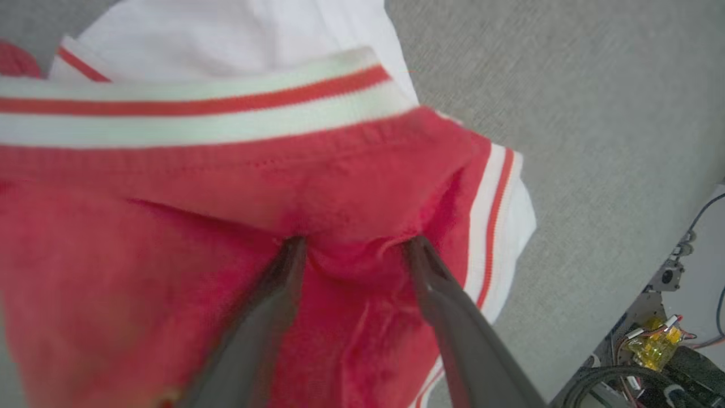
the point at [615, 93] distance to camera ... 15.1 centimeters.
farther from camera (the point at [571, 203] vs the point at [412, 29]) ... The point at [571, 203].
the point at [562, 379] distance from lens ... 18.6 centimeters.
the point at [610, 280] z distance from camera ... 18.0 centimeters.
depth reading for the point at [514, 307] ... 16.5 centimeters.
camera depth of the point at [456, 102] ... 13.2 centimeters.
